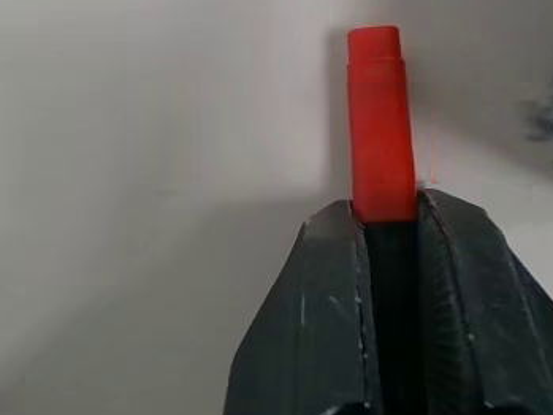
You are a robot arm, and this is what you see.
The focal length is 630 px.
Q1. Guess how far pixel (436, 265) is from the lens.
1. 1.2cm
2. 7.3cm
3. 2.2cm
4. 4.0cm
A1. 2

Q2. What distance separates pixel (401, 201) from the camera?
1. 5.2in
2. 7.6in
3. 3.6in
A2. 3

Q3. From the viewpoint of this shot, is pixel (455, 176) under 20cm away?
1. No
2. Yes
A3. 2

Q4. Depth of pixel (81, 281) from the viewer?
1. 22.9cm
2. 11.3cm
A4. 2

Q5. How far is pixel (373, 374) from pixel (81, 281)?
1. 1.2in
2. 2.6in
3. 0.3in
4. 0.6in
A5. 2

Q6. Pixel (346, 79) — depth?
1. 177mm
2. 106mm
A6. 2

